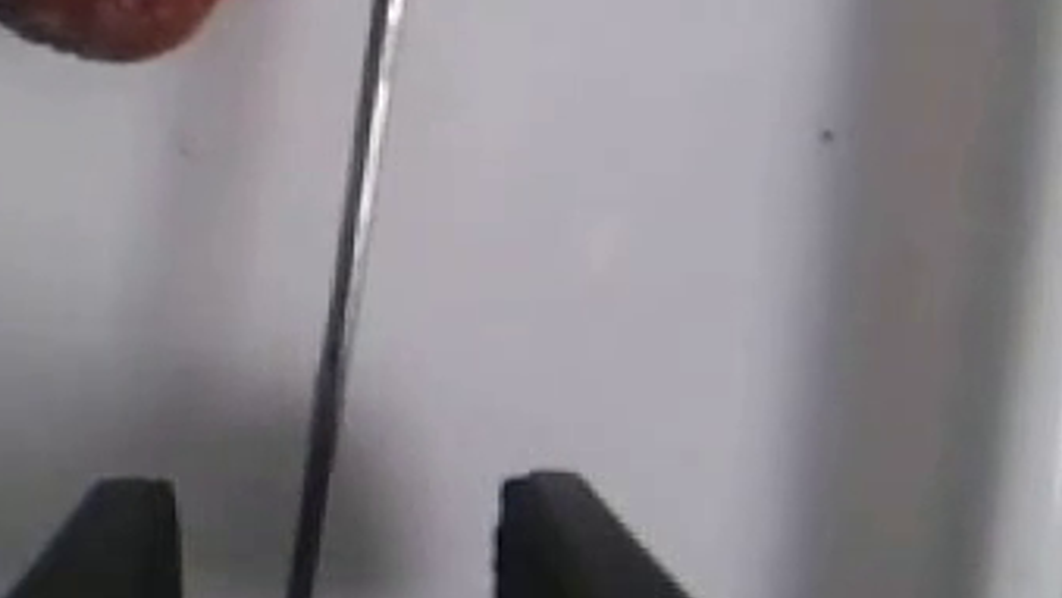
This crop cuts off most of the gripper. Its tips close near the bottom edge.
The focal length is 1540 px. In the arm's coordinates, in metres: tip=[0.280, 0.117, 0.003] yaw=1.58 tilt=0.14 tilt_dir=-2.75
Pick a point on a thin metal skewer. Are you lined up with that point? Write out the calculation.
Thin metal skewer: at (317, 486)
Where the gripper would land: (349, 518)
Offset right in the image ≈ -0.003 m
Offset up in the image ≈ 0.003 m
Image right, in the arm's axes = (cos(yaw), sin(yaw)) = (cos(1.58), sin(1.58)) = (-0.009, 1.000)
Image up, in the arm's axes = (-sin(yaw), cos(yaw)) = (-1.000, -0.009)
Move = offset right × image right + offset up × image up = -0.003 × (-0.009, 1.000) + 0.003 × (-1.000, -0.009) = (-0.003, -0.003) m
Target = tip + move = (0.280, 0.117) + (-0.003, -0.003) = (0.277, 0.114) m
Length of the move = √((-0.003)² + (-0.003)²) = 0.004 m
Lined up (within 0.02 m)? 0.004 < 0.02, so yes
